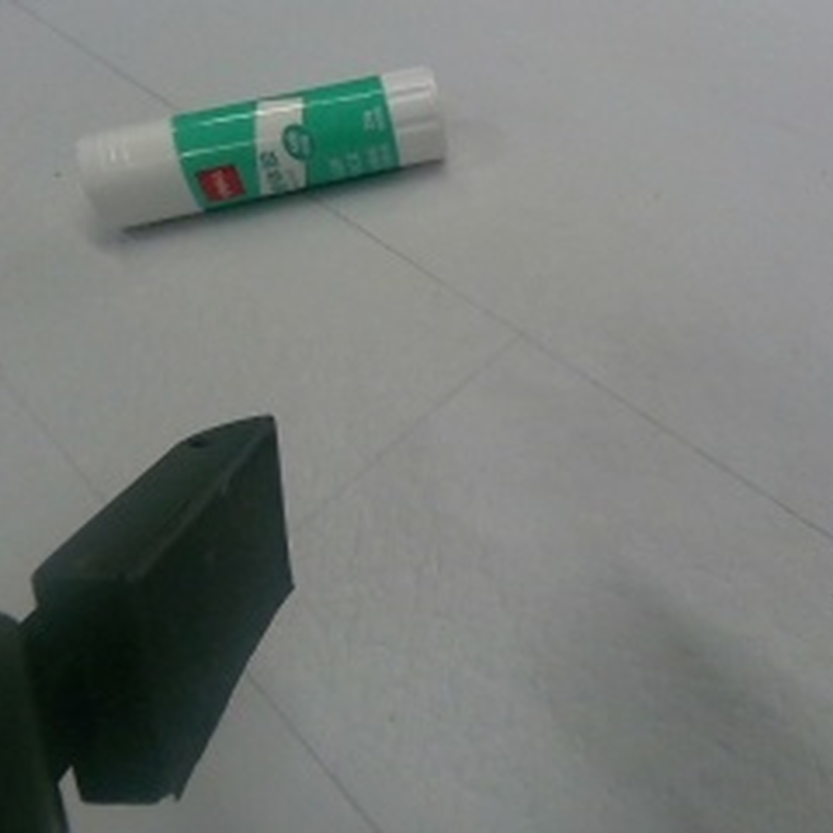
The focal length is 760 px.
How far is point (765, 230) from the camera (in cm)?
19.7
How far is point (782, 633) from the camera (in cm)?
13.8
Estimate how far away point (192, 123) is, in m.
0.199
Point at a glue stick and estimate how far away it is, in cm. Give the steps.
Pixel: (206, 161)
Opposite edges: (86, 183), (440, 114)
Apparent size = sqrt((440 - 86)**2 + (183 - 114)**2) = 361 px
Real size ~ 9.5 cm
Depth = focal length * real size / apparent size = 760 * 9.5 / 361 = 20.0 cm
